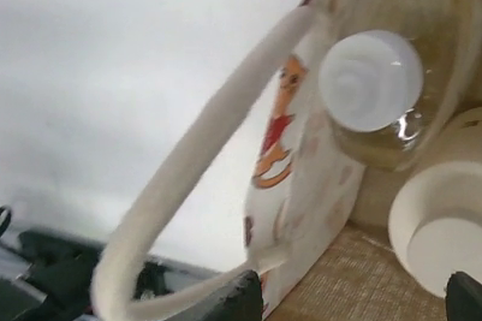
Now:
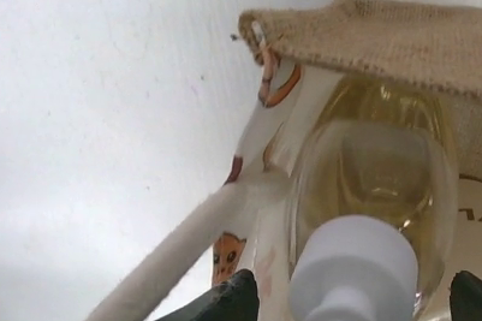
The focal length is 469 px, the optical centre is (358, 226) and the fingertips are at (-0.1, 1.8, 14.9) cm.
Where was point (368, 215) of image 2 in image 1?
[389, 30]
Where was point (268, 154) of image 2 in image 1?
[335, 1]
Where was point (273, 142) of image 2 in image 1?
out of view
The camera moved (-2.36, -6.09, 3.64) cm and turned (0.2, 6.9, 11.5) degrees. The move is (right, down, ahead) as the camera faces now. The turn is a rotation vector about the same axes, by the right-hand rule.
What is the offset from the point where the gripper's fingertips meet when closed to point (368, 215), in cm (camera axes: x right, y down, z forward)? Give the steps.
Same point in image 1: (389, 30)
Lens distortion: small
Without the rotation = (389, 30) rotated by (-0.2, -6.9, -11.5) degrees = (293, 34)
Shift in y = 34 − 215 = -181 px
Pixels from centre = 34 − 226 = -192 px
Depth = (focal length × move down − pixels from centre × move ahead) / shift = (469 × (-6.09) − (-192) × 3.64) / (-181) = (-2856.21 − (-698.88)) / (-181) = -2157.33 / (-181) = 11.9 cm
Right of the camera = (x − centre x) × depth / focal length = (368 − 358) × 11.9 / 469 = 0.3 cm
Down from the camera = (y − centre y) × depth / focal length = (215 − 226) × 11.9 / 469 = -0.3 cm
Offset = (right, down, depth) − fingertips = (0.3, -0.3, 11.9) − (-0.1, 1.8, 14.9) = (0.4, -2.1, -3.0) cm
Would the fingertips close on that exact spot? no
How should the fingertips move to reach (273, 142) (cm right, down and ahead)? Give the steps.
Same point in image 1: out of view, so can't triangulate
Depth ≈ 13.4 cm
Right of the camera = (x − centre x) × depth / focal length = (273 − 358) × 13.4 / 469 = -2.4 cm
Down from the camera = (y − centre y) × depth / focal length = (142 − 226) × 13.4 / 469 = -2.4 cm
Offset = (right, down, depth) − fingertips = (-2.4, -2.4, 13.4) − (-0.1, 1.8, 14.9) = (-2.3, -4.2, -1.5) cm
Would the fingertips close on that exact spot? no
